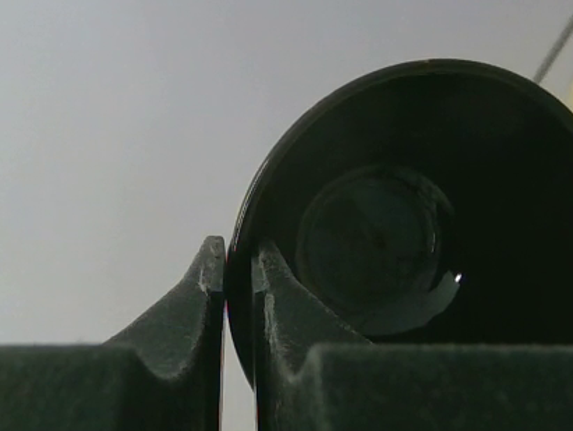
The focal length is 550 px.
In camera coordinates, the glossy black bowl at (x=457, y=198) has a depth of 0.19 m.
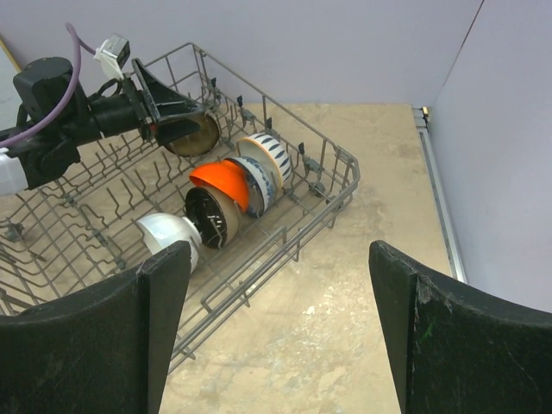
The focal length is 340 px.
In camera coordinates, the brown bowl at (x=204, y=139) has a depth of 0.66 m.
